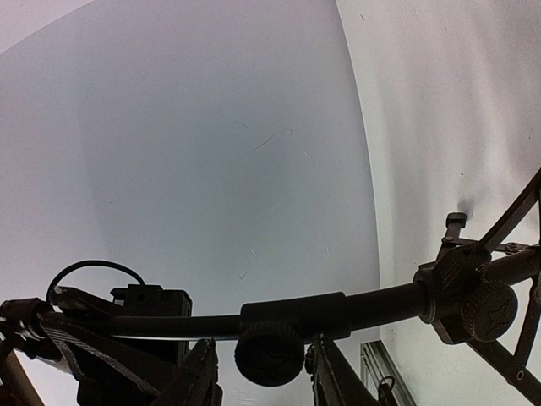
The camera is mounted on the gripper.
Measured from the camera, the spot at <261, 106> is 43 centimeters away.
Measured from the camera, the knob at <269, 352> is 9 centimeters away.
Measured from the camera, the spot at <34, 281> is 50 centimeters away.
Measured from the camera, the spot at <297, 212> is 45 centimeters away.
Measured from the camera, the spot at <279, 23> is 41 centimeters away.
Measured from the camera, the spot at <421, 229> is 28 centimeters away.
